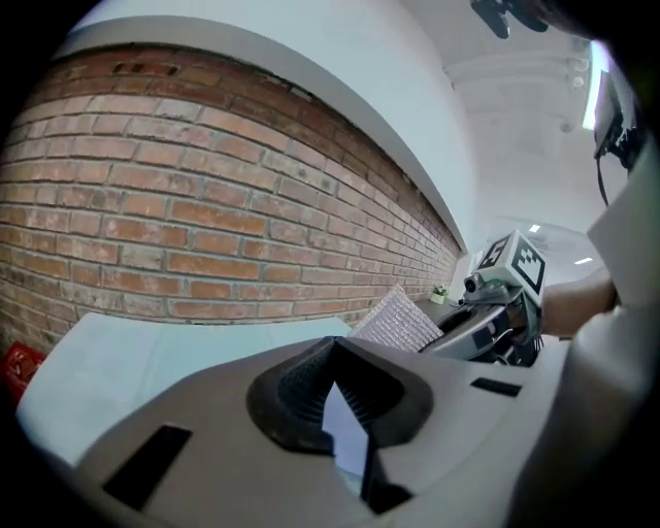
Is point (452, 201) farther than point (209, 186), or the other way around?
point (452, 201)

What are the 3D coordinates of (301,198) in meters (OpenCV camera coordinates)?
(-0.081, -0.182, 0.415)

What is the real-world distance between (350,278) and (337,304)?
113mm

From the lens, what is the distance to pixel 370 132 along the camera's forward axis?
418 mm

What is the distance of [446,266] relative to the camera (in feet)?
4.997

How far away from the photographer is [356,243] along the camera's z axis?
1.912 feet

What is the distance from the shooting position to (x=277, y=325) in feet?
1.420

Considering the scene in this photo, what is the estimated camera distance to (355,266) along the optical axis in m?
0.610

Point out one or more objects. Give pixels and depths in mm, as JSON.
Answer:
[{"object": "scrubber", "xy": [397, 321], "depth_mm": 149}]

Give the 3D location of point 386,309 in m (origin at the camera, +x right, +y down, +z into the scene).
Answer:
(0.058, 0.049, 0.154)

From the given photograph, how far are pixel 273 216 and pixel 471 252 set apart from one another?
8.887 ft

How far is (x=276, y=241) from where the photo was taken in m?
0.406

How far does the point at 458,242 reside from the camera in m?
1.528

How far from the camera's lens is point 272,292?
0.430 m

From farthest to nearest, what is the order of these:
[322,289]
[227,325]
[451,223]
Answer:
[451,223]
[322,289]
[227,325]

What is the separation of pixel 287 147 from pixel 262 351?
1.683 feet

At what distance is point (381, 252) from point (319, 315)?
0.388m
